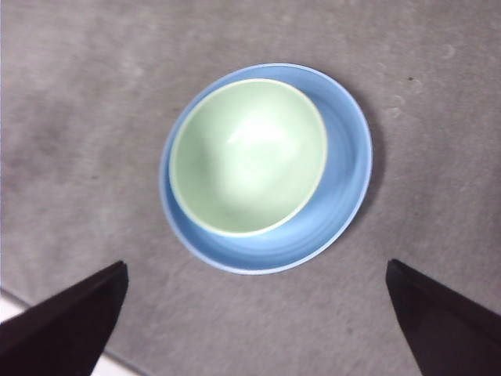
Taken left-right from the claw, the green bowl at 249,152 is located 0.8 centimeters left.
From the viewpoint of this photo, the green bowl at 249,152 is 35.3 centimeters away.
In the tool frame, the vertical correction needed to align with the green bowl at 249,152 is 2.3 centimeters down.
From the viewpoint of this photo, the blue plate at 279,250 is 31.5 centimeters away.
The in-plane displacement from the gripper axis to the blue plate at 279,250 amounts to 1.9 centimeters right and 9.5 centimeters down.
